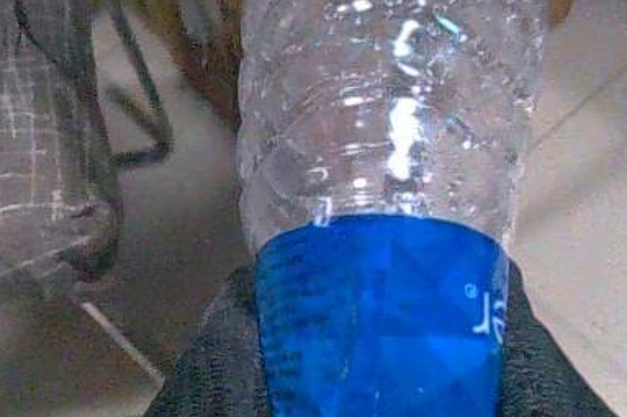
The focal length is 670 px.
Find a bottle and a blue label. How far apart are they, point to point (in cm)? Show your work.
Bottle: at (393, 10), depth ~ 8.5 cm
Blue label: at (382, 308), depth ~ 6.8 cm
Difference in the image plane ~ 3.7 cm
Depth difference = 8.5 - 6.8 = 1.7 cm
Total distance = sqrt(difference in the image plane**2 + depth difference**2) = sqrt(3.7**2 + 1.7**2) = 4.1 cm
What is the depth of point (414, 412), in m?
0.068
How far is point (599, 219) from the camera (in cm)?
78.1
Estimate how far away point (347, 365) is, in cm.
6.8
